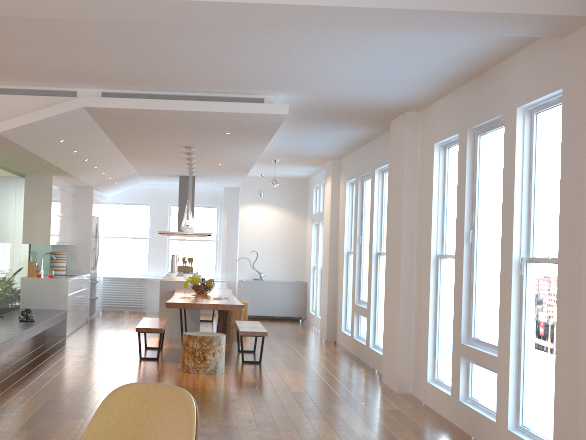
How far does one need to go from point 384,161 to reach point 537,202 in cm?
436

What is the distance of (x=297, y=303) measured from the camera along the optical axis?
16.8 meters

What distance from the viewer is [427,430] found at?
6.86 metres

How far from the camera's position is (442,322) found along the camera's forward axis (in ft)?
25.9

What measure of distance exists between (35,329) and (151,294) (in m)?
7.61

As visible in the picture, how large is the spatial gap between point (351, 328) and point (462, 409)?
197 inches

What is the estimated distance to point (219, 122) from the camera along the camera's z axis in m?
8.43

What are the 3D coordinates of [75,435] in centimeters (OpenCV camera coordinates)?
(-150, 149, 602)

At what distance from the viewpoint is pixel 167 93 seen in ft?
25.8

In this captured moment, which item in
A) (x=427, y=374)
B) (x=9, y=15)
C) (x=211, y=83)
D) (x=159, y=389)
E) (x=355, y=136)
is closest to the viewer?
(x=159, y=389)

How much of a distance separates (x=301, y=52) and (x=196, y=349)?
4101mm

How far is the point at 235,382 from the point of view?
879 centimetres

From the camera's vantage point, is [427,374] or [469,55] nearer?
[469,55]

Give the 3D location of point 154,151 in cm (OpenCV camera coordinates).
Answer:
(-176, -87, 1118)

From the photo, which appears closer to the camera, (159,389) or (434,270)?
(159,389)

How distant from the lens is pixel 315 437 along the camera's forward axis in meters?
6.38

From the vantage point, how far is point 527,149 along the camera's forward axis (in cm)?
604

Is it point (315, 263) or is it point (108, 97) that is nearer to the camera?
point (108, 97)

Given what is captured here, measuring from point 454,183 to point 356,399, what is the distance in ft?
6.99

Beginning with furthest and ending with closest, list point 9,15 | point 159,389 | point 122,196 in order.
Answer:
point 122,196 → point 9,15 → point 159,389

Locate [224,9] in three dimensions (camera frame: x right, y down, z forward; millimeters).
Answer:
(-372, -1139, 4794)

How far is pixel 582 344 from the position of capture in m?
4.62

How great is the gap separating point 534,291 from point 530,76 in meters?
1.37
